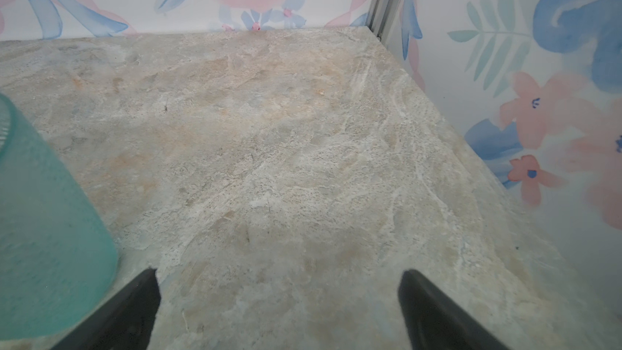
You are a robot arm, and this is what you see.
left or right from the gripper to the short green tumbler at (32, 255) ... left
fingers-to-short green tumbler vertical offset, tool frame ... 0.6 centimeters up
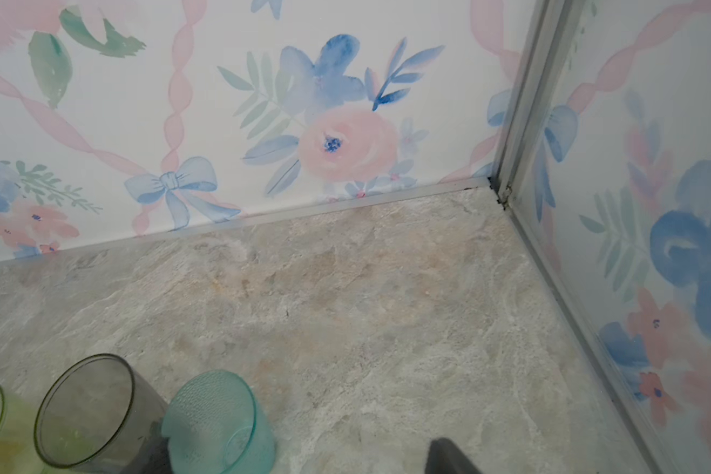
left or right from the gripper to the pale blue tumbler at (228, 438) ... left
